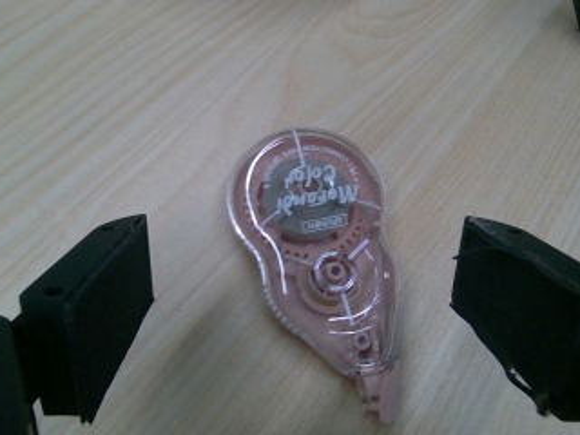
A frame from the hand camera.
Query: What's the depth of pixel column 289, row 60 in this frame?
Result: ~6.9 inches
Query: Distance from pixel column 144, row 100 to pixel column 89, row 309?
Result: ~4.5 inches
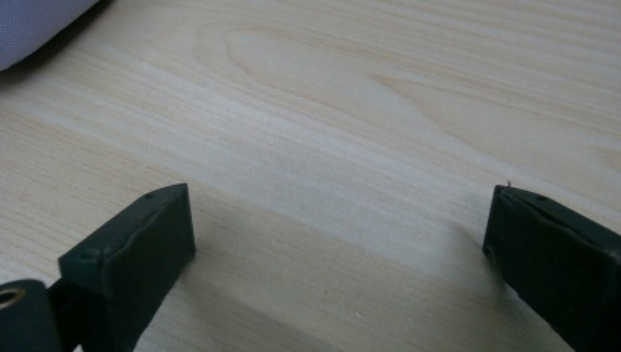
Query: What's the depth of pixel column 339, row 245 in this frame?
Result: ~3.9 inches
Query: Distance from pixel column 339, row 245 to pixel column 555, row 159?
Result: ~3.4 inches
